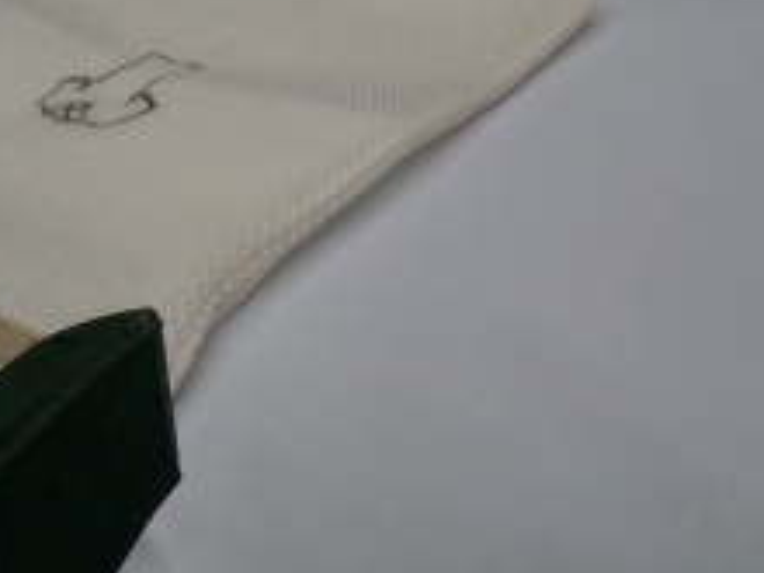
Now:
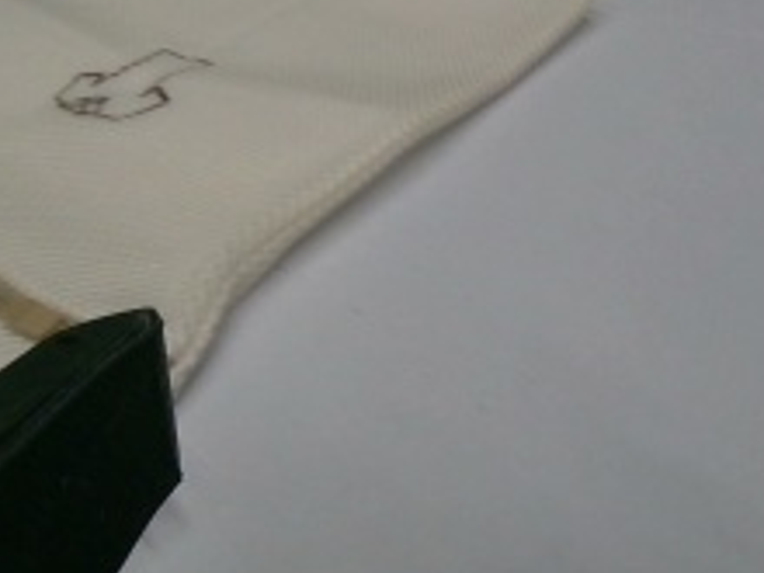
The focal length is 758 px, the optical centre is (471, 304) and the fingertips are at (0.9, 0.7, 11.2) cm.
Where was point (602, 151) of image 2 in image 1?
[606, 160]
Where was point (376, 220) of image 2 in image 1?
[369, 233]
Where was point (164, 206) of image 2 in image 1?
[148, 219]
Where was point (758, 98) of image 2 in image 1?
out of view
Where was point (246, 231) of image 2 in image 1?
[232, 247]
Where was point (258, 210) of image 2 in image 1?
[246, 223]
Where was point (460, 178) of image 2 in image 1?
[457, 189]
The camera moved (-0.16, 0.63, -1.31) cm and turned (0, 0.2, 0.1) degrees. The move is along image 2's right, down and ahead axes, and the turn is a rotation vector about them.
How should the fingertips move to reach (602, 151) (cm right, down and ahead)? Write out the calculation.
In image 1: (606, 160)
Lens distortion: small
With the camera's turn undone = (606, 160) rotated by (0, -0.2, -0.1) degrees = (603, 160)
Parallax in y = 160 - 151 = 9 px, too small to triangulate
Depth: about 29.7 cm
Right of the camera = (x - centre x) * depth / focal length = (602 - 471) * 29.7 / 758 = 5.1 cm
Down from the camera = (y - centre y) * depth / focal length = (151 - 304) * 29.7 / 758 = -6.0 cm
Offset = (right, down, depth) - fingertips = (5.1, -6.0, 29.7) - (0.9, 0.7, 11.2) = (4.2, -6.7, 18.5) cm
Between the fingers? no
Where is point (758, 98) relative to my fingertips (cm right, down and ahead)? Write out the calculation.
In image 1: out of view, so can't triangulate
Depth: about 32.4 cm
Right of the camera: about 12.4 cm
Down from the camera: about -8.9 cm
Offset = (right, down, depth) - fingertips = (12.4, -8.9, 32.4) - (0.9, 0.7, 11.2) = (11.5, -9.6, 21.2) cm
Between the fingers? no
